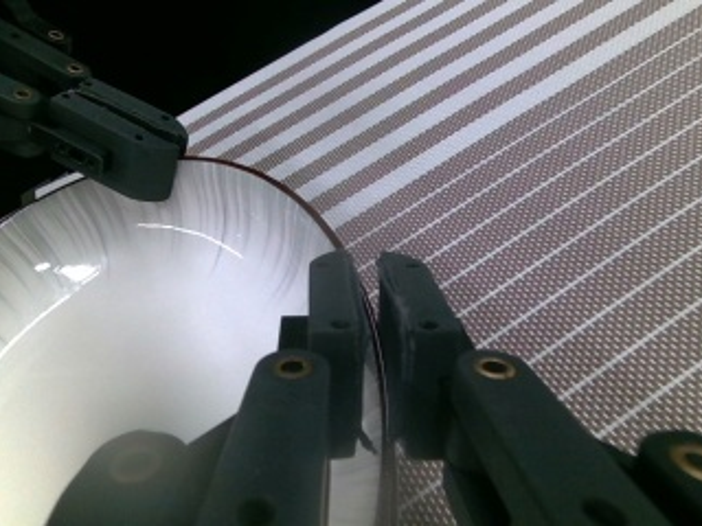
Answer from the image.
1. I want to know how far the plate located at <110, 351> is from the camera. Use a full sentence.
Measured from the camera, the plate located at <110, 351> is 17.2 cm away.
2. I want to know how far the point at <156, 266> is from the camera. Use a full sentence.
Measured from the camera, the point at <156, 266> is 17.3 cm away.
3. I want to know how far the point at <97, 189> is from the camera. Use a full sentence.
Measured from the camera, the point at <97, 189> is 17.2 cm away.
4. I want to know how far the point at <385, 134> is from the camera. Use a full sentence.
Measured from the camera, the point at <385, 134> is 22.7 cm away.
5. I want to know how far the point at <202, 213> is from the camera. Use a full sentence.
Measured from the camera, the point at <202, 213> is 16.7 cm away.
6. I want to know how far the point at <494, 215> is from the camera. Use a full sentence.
Measured from the camera, the point at <494, 215> is 18.3 cm away.
